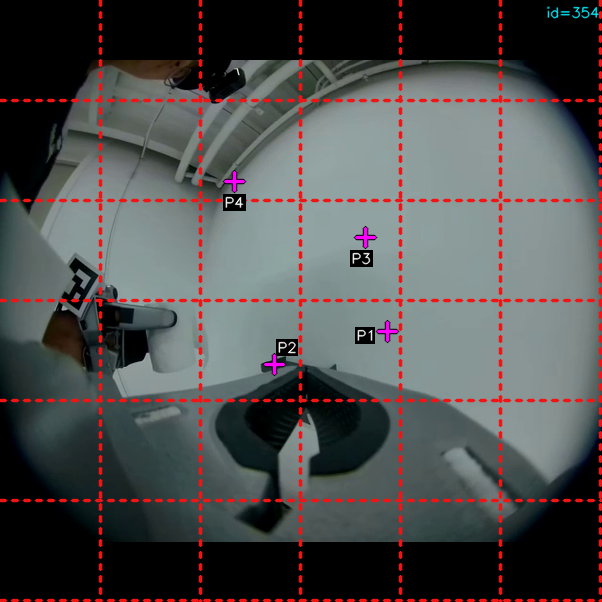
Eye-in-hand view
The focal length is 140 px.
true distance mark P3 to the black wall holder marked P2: 41.2 cm
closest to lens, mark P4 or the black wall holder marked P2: the black wall holder marked P2
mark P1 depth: 27.7 cm
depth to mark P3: 32.2 cm
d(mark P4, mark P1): 161.9 cm
